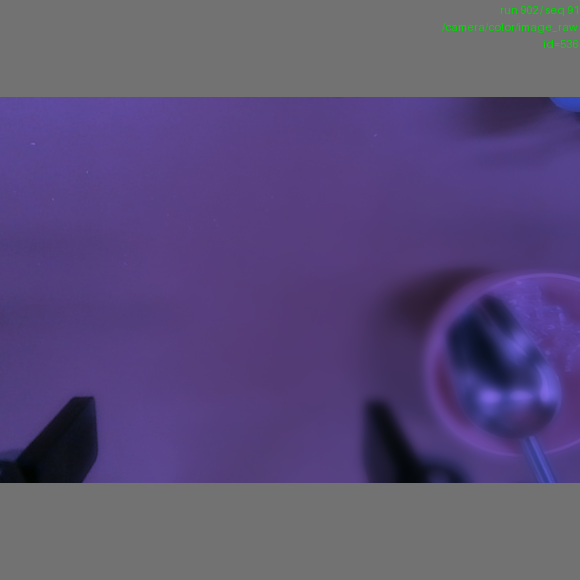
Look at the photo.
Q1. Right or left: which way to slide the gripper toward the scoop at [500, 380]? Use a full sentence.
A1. To line up with the scoop at [500, 380], the gripper must shift right.

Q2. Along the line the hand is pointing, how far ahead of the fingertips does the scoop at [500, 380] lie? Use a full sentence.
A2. Projected onto the approach axis, the distance from the fingertips to the scoop at [500, 380] comes to 27.5 centimeters.

